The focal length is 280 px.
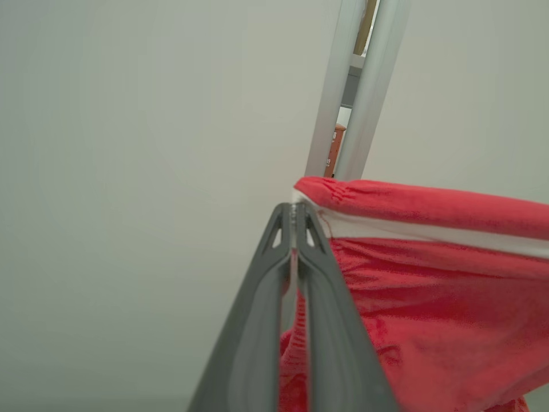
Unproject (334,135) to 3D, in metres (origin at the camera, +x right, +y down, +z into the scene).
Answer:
(0.084, -0.099, 0.387)

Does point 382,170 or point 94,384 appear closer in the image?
point 382,170

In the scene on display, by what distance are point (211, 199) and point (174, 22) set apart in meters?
0.222

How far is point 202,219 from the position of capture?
0.413 m

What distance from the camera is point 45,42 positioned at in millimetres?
305

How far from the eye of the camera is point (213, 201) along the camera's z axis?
0.404 metres

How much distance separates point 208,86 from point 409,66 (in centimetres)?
26.3

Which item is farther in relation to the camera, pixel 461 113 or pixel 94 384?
pixel 94 384

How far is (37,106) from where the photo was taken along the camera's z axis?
1.083 feet

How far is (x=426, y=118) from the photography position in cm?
38.1

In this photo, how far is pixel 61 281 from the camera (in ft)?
1.385

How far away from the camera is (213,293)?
1.524 ft

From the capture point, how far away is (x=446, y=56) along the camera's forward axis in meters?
0.352

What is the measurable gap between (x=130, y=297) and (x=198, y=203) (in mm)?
195

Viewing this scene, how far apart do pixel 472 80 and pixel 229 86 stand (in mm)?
333

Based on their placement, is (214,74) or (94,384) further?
(94,384)

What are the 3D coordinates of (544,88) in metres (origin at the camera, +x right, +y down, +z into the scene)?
(0.403, -0.175, 0.382)
